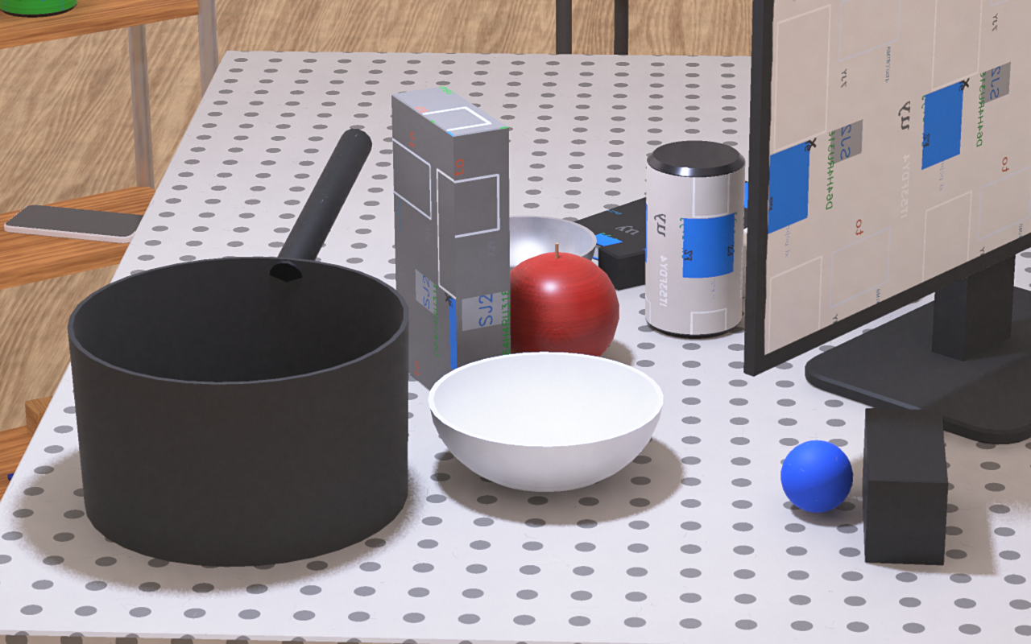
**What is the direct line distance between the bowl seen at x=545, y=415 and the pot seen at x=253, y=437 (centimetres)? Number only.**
25

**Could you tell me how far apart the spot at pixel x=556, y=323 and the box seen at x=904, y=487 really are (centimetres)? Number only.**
32

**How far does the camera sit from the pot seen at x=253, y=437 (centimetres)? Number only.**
167

